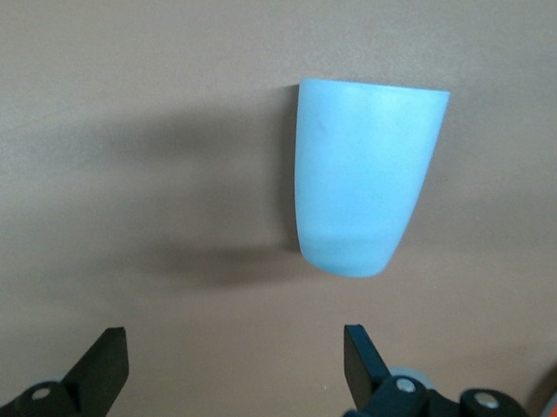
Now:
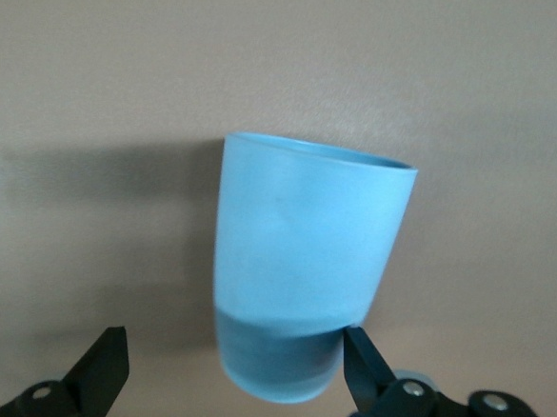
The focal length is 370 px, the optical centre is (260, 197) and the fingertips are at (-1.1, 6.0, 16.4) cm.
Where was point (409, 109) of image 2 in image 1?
[465, 49]
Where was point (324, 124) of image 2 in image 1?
[386, 67]
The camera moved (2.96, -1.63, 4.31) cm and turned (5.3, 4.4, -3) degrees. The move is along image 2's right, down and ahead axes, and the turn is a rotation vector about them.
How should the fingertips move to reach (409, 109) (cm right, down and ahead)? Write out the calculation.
Same point in image 1: (465, 49)
Lens distortion: small, but the parallax is too slight for a reliable depth
Estimated depth ≈ 19.1 cm
Right of the camera = (x - centre x) × depth / focal length = (409 - 260) × 19.1 / 370 = 7.7 cm
Down from the camera = (y - centre y) × depth / focal length = (109 - 197) × 19.1 / 370 = -4.5 cm
From the fingertips = (right, down, depth) - fingertips = (7.7, -4.5, 19.1) - (-1.1, 6.0, 16.4) = (8.8, -10.5, 2.7) cm
Is that point where the fingertips would close? no
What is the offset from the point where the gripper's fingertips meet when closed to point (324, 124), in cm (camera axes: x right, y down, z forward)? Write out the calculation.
Same point in image 1: (386, 67)
Lens distortion: small
Without the rotation = (386, 67) rotated by (-5.3, -4.4, 3) degrees = (358, 112)
Shift in x = 358 - 324 = 34 px
Pixels from centre = 358 - 260 = 98 px
Depth = (focal length × move right - pixels from centre × move ahead) / shift = (370 × 2.96 - 98 × 4.31) / 34 = (1095.2 - 422.38) / 34 = 672.82 / 34 = 19.8 cm
Right of the camera = (x - centre x) × depth / focal length = (324 - 260) × 19.8 / 370 = 3.4 cm
Down from the camera = (y - centre y) × depth / focal length = (124 - 197) × 19.8 / 370 = -3.9 cm
From the fingertips = (right, down, depth) - fingertips = (3.4, -3.9, 19.8) - (-1.1, 6.0, 16.4) = (4.5, -9.9, 3.4) cm
Is that point where the fingertips would close? no
